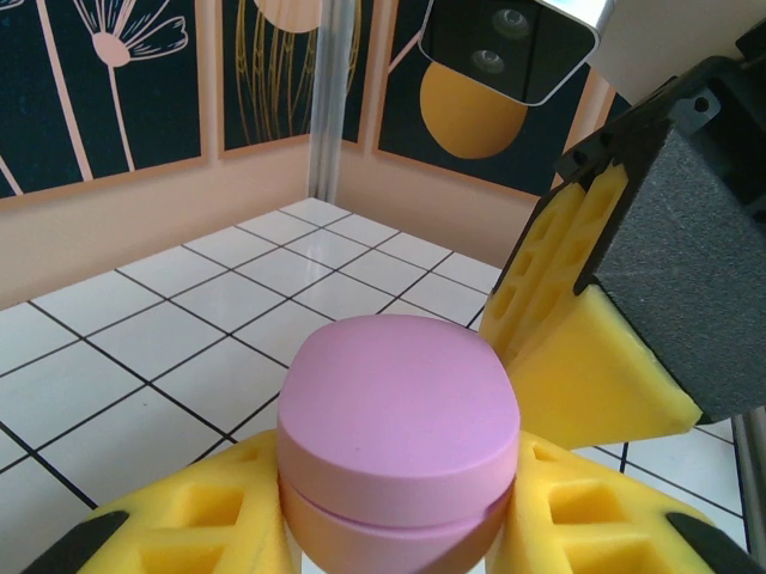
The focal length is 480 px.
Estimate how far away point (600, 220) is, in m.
0.099
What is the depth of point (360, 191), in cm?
89.9
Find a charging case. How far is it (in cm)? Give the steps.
Pixel: (402, 419)
Edge pixels: (277, 444), (518, 444)
Span in pixels = 518 − 277 = 241 px
Physical span ≈ 3.5 cm
Distance from the camera = focal length × physical span / span in pixels = 480 × 3.5 / 241 = 7.0 cm
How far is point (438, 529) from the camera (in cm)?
6.4
